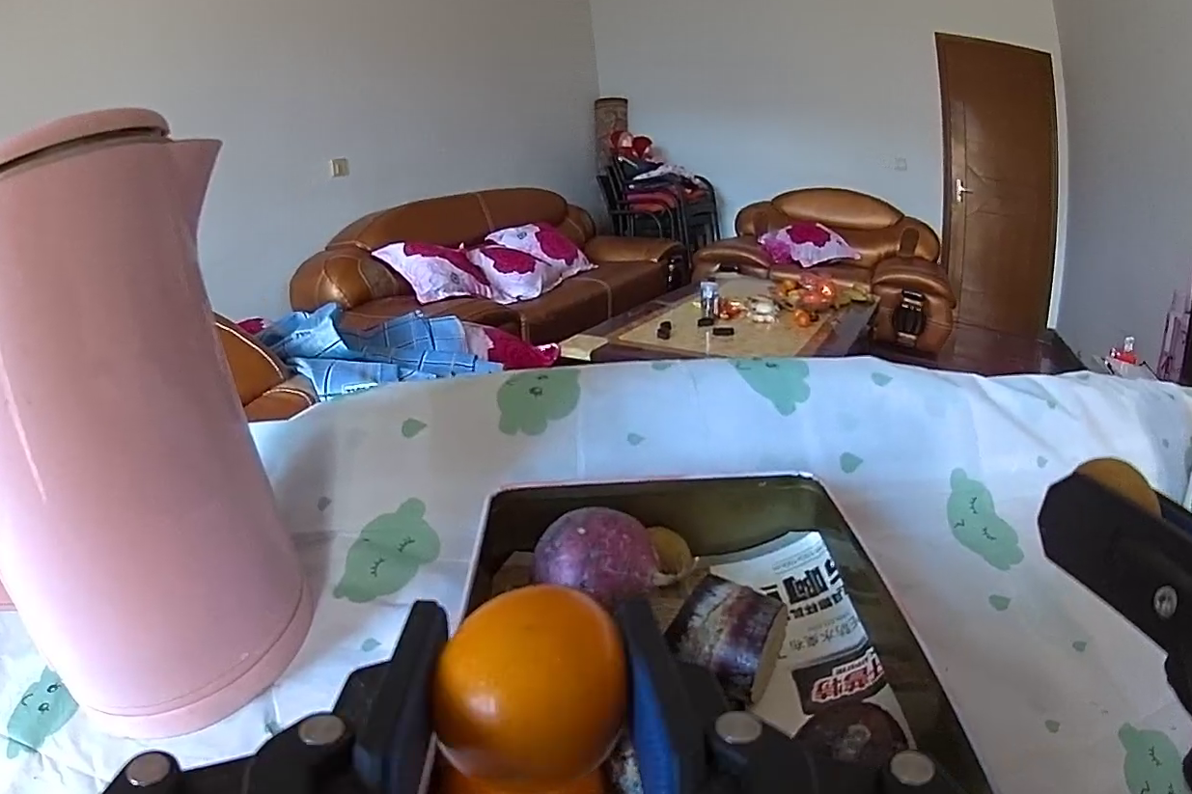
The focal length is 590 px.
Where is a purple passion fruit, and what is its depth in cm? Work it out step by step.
Position in the image: (596, 559)
Edge pixels: (543, 534), (666, 579)
Apparent span = sqrt((666 - 543)**2 + (579 - 534)**2) = 131 px
Actual span ~ 5.0 cm
Distance from the camera = focal length * actual span / apparent span = 590 * 5.0 / 131 = 22.5 cm
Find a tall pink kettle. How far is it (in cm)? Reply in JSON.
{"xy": [74, 436], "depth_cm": 15.3}
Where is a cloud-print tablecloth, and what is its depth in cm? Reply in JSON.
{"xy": [837, 426], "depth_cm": 29.4}
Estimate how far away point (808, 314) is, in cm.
176.4
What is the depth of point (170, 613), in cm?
18.8
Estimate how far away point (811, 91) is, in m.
3.143
